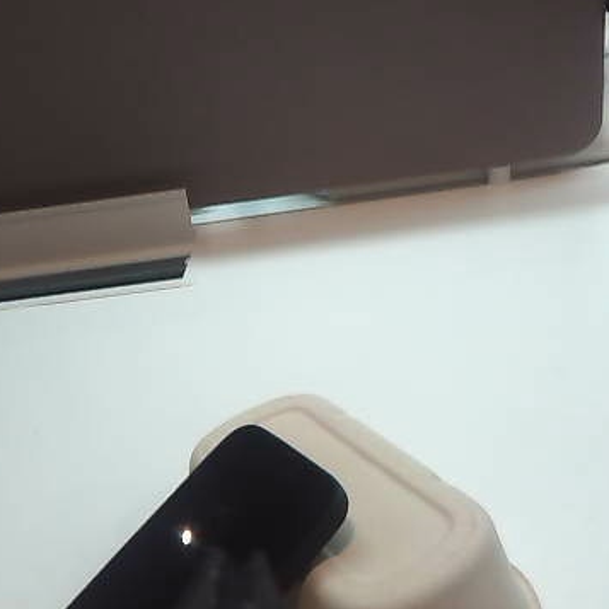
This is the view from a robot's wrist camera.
The upturned beige tray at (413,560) sits 23 cm from the gripper's fingertips.
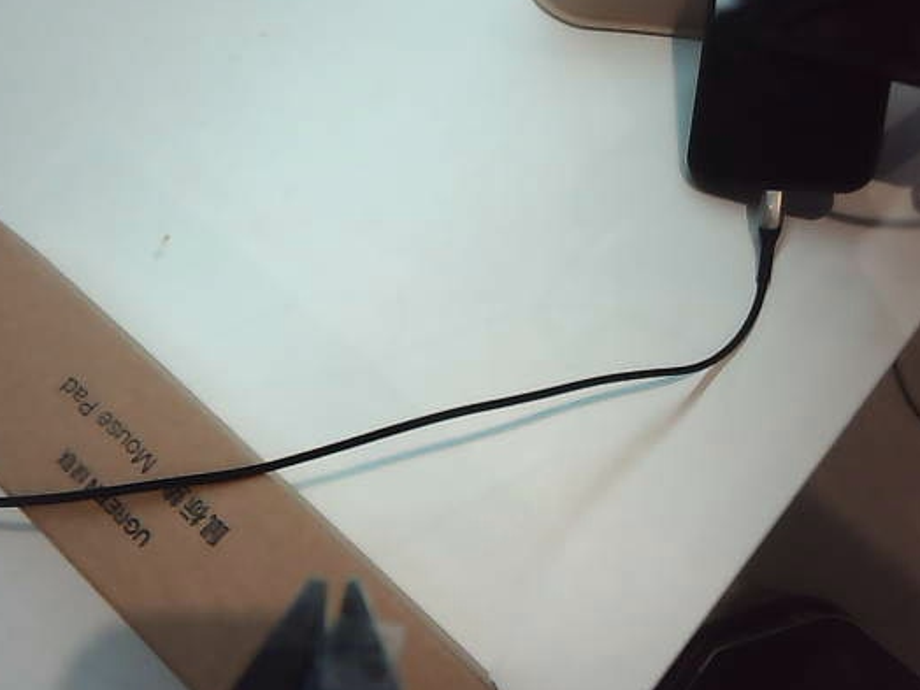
The cardboard box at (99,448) sits 22 cm from the gripper's fingertips.
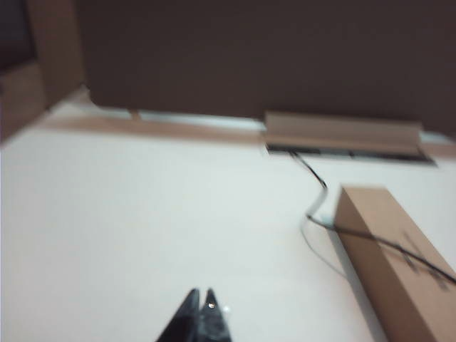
The long cardboard box at (399,264) sits 30 cm from the gripper's fingertips.
